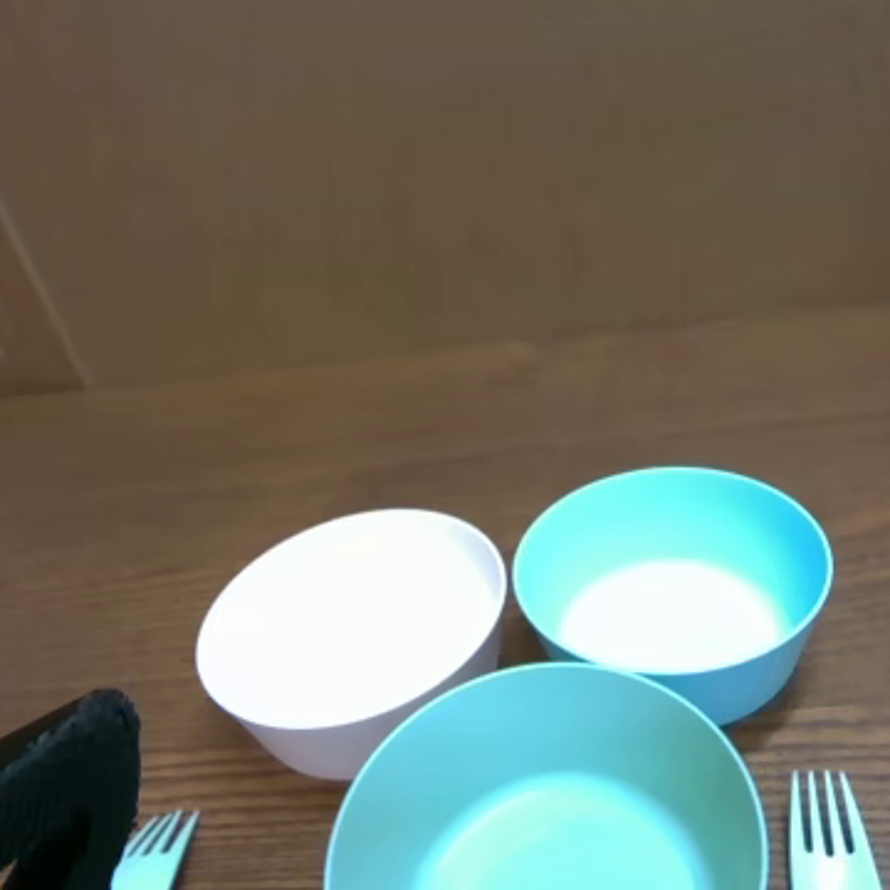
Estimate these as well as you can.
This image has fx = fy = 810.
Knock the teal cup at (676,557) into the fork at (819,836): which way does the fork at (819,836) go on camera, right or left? right
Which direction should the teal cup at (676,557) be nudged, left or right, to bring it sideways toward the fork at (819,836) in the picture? right
